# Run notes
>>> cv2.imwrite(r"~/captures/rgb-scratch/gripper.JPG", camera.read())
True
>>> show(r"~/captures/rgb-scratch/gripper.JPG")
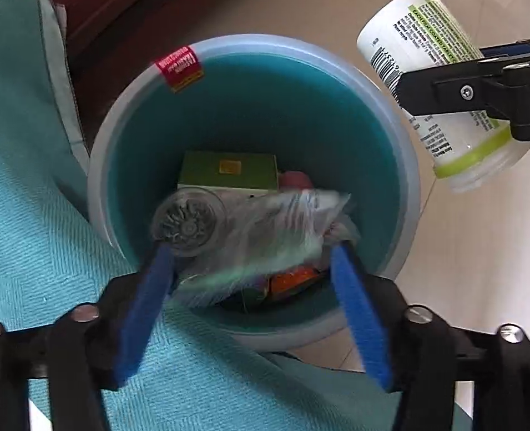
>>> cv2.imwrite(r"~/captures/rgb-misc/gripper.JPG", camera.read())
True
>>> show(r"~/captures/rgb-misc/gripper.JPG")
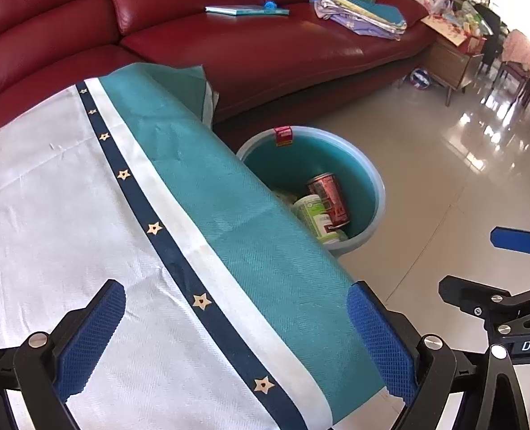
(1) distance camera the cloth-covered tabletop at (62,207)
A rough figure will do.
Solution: 10 inches
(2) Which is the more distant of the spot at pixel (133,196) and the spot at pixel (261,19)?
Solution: The spot at pixel (261,19)
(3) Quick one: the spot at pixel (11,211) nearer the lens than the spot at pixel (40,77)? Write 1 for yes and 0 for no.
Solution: 1
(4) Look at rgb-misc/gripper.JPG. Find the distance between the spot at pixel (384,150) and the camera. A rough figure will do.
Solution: 44 inches
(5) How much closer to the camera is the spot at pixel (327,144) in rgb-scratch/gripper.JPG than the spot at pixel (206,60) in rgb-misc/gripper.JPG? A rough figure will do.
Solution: 11 inches
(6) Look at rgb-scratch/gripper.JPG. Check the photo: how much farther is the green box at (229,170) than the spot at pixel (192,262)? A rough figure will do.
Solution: 3 inches
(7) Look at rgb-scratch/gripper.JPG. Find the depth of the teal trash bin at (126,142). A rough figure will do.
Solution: 9 inches
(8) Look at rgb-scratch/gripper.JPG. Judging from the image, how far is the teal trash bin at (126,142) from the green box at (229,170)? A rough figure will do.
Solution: 5 inches
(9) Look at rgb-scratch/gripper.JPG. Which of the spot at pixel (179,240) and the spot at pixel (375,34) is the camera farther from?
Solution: The spot at pixel (179,240)
